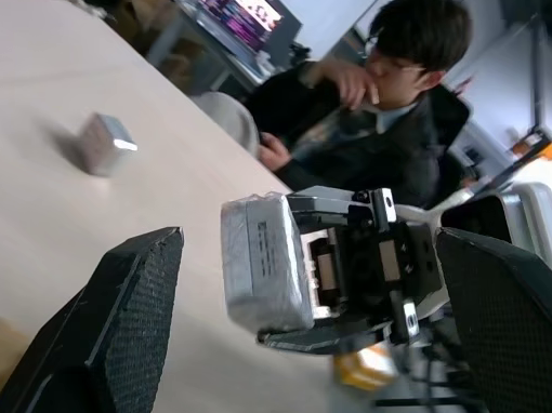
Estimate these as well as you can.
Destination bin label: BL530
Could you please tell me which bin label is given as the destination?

BL530

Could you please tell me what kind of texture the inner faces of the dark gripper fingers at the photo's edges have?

A fine, mesh-like grid texture

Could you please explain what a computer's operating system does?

It manages the computer's hardware and lets other programs run.

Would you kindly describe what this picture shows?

A wrist camera looks past two dark gripper fingers at another robotic gripper with a pale, plastic-wrapped block at its jaws, above a light table with a small silvery block on it and a person in glasses sitting behind.

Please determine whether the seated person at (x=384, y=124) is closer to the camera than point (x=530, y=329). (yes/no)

no

